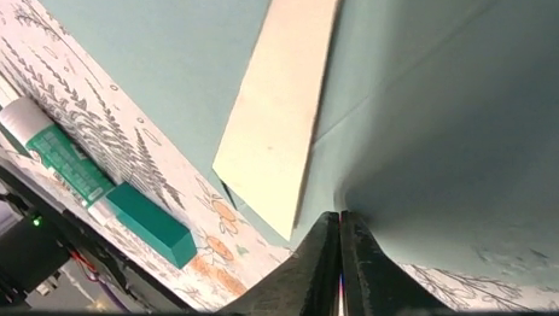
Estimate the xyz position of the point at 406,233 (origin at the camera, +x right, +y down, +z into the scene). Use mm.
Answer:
(34, 20, 135)

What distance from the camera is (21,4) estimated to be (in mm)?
217

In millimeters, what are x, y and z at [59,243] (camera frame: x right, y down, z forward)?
(-217, 85, 549)

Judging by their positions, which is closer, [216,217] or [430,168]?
[430,168]

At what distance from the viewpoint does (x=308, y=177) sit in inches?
5.96

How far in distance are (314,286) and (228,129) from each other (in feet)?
0.280

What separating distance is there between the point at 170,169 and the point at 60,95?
0.078 metres

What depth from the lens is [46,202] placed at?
550 millimetres

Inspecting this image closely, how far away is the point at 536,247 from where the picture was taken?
104 millimetres

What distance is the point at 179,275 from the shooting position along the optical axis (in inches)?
14.28

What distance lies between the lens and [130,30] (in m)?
0.167

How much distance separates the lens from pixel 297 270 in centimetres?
9.8

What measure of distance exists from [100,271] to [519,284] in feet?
1.641

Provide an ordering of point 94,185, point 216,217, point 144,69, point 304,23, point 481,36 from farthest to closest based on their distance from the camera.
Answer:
1. point 94,185
2. point 216,217
3. point 144,69
4. point 304,23
5. point 481,36

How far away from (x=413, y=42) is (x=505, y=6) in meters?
0.020

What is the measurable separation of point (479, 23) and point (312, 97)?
51mm

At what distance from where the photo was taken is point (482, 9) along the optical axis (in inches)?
3.09

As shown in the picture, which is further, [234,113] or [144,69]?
[144,69]

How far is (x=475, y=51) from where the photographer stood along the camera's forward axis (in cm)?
8.4

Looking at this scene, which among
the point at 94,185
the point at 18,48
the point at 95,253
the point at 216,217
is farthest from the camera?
the point at 95,253

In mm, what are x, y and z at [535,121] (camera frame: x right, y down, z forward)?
(44, -6, 84)
